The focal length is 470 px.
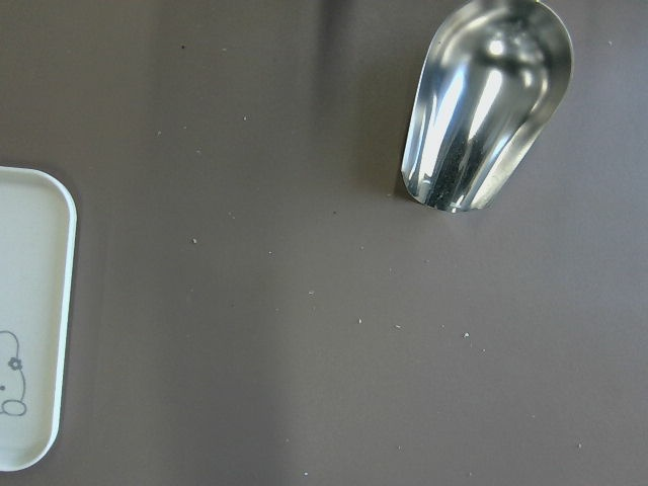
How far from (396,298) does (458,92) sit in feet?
0.51

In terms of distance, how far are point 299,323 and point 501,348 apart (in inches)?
6.07

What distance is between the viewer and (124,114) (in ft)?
1.15

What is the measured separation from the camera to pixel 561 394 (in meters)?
0.35

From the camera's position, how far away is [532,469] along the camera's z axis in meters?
0.35

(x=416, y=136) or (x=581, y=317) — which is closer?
(x=416, y=136)

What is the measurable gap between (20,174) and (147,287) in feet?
0.40

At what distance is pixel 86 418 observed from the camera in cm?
35.2

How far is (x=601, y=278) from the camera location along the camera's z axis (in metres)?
0.35

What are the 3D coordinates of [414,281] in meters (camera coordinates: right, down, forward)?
(0.067, 0.031, 0.353)

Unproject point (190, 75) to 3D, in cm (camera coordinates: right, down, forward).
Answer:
(-10.1, -12.4, 35.1)

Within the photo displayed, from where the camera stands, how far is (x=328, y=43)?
0.35 meters

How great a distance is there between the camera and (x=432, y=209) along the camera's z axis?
353 mm

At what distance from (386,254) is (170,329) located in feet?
0.56

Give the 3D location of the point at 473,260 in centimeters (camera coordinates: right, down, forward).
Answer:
(11.2, 1.5, 35.3)

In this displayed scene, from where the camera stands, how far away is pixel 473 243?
1.160 feet

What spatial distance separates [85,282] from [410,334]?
247mm

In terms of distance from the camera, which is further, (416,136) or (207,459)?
(207,459)

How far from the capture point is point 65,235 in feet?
1.14

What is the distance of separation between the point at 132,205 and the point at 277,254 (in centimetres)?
11.5
